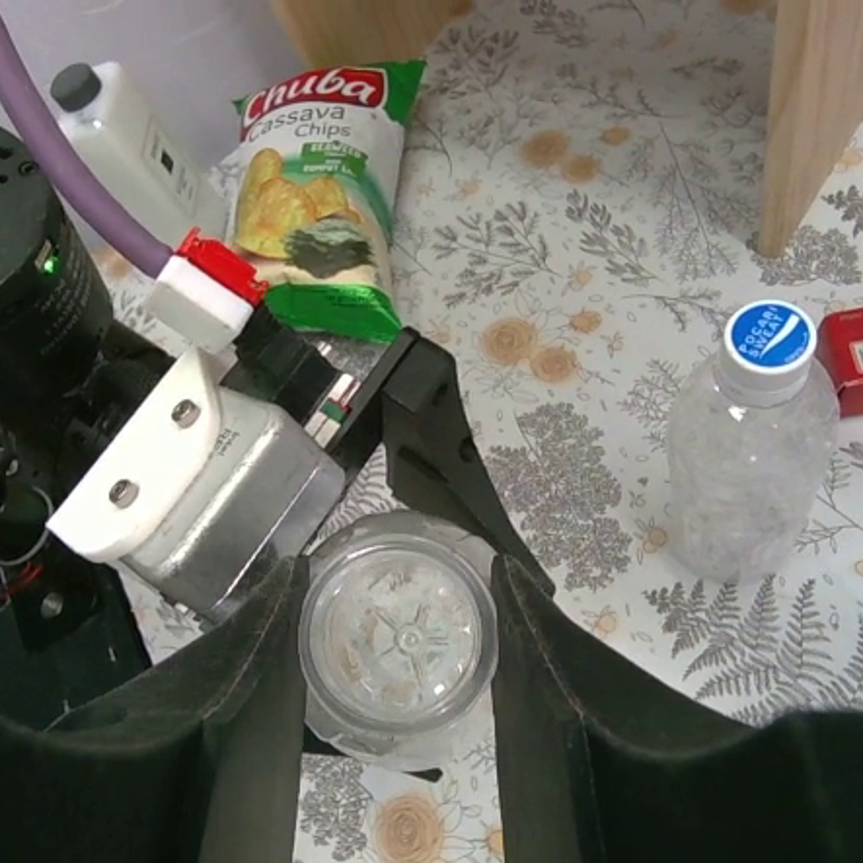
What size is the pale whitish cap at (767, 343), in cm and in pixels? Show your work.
Real span ≈ 3.6 cm
Endpoints: (767, 300), (767, 406)
Span in pixels = 406 - 300 = 106 px
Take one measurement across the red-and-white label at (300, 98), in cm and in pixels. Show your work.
Real span ≈ 11.8 cm
Endpoints: (245, 111), (385, 79)
Span in pixels = √((385 - 245)² + (111 - 79)²) = 144 px
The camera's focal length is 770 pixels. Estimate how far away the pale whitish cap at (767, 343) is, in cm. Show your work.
Distance = focal length × real span / span in pixels = 770 × 3.6 / 106 = 26.2 cm
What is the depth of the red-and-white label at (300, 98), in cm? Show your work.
Distance = focal length × real span / span in pixels = 770 × 11.8 / 144 = 63.1 cm
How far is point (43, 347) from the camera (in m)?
0.197
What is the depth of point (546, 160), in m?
0.605
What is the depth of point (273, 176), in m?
0.553
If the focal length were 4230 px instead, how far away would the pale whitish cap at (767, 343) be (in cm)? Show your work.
Distance = focal length × real span / span in pixels = 4230 × 3.6 / 106 = 143.7 cm
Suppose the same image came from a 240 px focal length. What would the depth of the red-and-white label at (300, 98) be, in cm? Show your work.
Distance = focal length × real span / span in pixels = 240 × 11.8 / 144 = 19.7 cm
